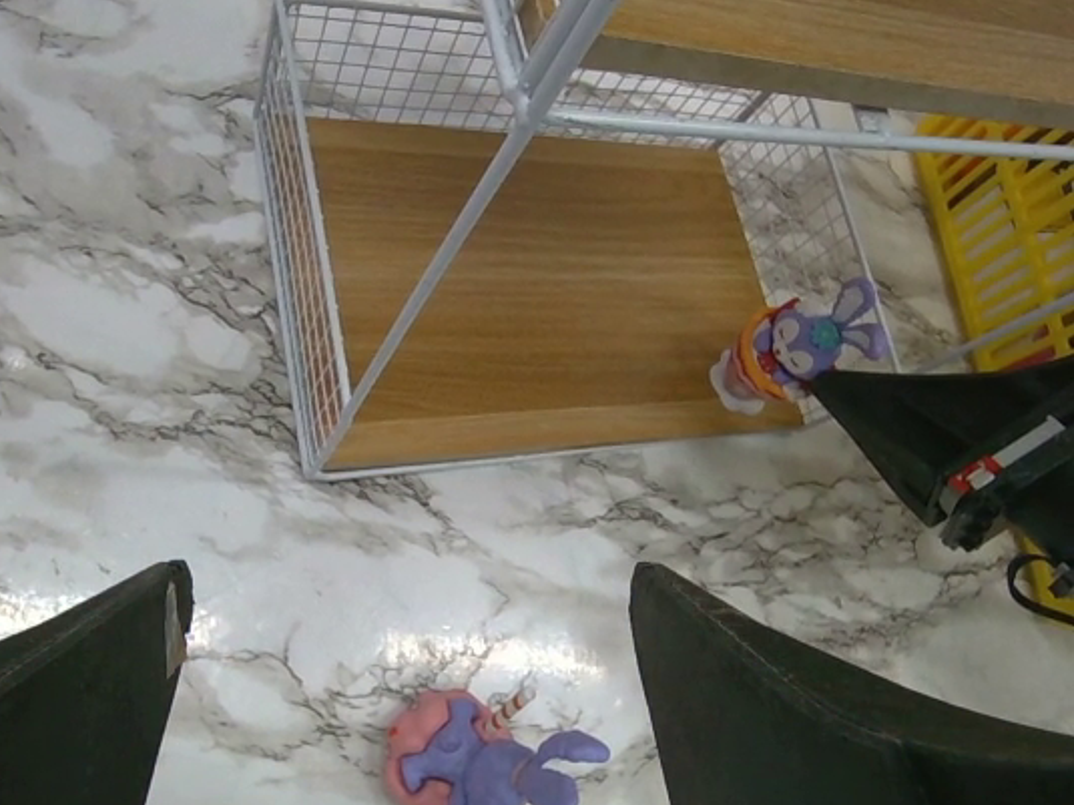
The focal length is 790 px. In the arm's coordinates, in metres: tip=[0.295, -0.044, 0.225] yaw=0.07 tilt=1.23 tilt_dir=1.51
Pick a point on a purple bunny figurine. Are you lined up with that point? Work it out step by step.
Purple bunny figurine: pixel (808, 344)
Going straight down, the gripper lands at: (265, 678)
Offset right in the picture ≈ 0.242 m
Offset up in the picture ≈ 0.158 m
Picture right, in the arm's axes = (cos(yaw), sin(yaw)) = (cos(0.07), sin(0.07)) = (0.998, 0.070)
Picture up, in the arm's axes = (-sin(yaw), cos(yaw)) = (-0.070, 0.998)
Move = offset right × picture right + offset up × picture up = 0.242 × (0.998, 0.070) + 0.158 × (-0.070, 0.998) = (0.230, 0.175) m
Target = tip + move = (0.295, -0.044) + (0.230, 0.175) = (0.525, 0.131) m
Distance to move = √(0.230² + 0.175²) = 0.289 m
Lined up (within 0.02 m)? 0.289 ≥ 0.02, so no
